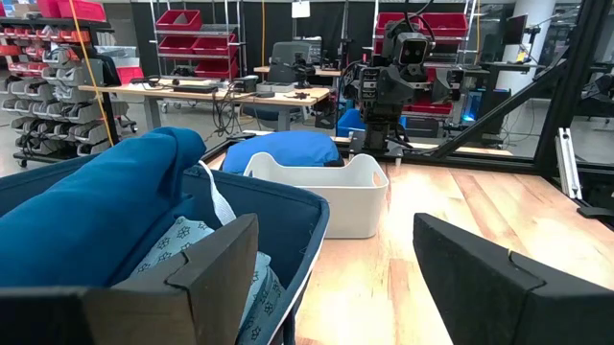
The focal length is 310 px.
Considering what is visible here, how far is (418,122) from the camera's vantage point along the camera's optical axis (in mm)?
3619

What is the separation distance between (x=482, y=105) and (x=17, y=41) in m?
4.668

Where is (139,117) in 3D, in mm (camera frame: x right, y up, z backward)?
(-2029, 691, -3683)

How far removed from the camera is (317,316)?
0.318 meters

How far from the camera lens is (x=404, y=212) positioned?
52.4 cm

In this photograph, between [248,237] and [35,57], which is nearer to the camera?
[248,237]

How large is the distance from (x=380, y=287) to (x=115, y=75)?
2.798 metres

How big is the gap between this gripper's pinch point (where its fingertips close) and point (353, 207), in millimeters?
319

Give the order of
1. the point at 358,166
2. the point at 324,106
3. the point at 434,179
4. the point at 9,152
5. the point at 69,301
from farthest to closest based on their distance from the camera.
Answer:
the point at 9,152 → the point at 324,106 → the point at 434,179 → the point at 358,166 → the point at 69,301

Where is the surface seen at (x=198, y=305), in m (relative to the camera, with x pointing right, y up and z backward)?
(-0.022, -0.026, -0.062)

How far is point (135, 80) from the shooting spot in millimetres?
2568

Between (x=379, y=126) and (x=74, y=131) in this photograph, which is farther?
(x=74, y=131)

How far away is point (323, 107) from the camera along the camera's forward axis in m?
2.571

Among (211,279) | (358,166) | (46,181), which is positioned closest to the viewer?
(211,279)

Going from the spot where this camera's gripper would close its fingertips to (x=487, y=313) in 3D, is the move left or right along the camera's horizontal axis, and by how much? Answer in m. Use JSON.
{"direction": "right", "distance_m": 0.030}

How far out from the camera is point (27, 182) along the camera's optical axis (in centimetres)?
29.1

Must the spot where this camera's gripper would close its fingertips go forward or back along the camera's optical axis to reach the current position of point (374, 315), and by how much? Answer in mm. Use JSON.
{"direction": "forward", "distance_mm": 211}

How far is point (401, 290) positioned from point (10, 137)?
473.2 centimetres

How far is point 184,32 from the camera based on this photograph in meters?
4.321

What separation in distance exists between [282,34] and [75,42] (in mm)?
2488

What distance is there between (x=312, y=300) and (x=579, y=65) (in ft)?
2.212

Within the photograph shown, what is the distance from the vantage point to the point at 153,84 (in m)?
2.466

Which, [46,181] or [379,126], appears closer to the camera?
[46,181]

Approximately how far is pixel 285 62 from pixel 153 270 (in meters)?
2.814

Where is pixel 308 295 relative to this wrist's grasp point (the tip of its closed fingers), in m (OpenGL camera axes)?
(-0.011, -0.115, -0.235)

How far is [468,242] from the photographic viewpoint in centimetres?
8.0

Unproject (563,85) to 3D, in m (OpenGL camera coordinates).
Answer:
(0.507, 0.179, -0.612)
